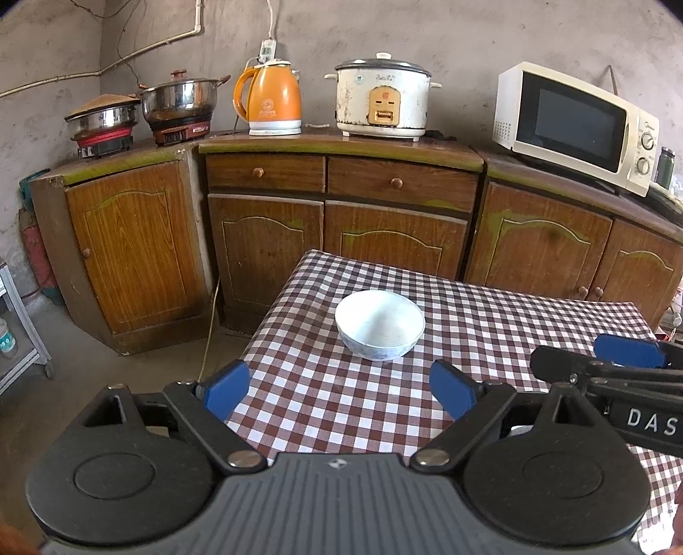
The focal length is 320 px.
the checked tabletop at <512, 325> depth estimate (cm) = 53.3
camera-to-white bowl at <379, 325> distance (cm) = 49.7
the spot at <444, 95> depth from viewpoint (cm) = 94.4
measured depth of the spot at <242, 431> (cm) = 33.9
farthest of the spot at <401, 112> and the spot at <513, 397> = spot at <401, 112>
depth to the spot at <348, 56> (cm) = 95.1
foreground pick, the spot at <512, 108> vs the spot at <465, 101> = spot at <512, 108>
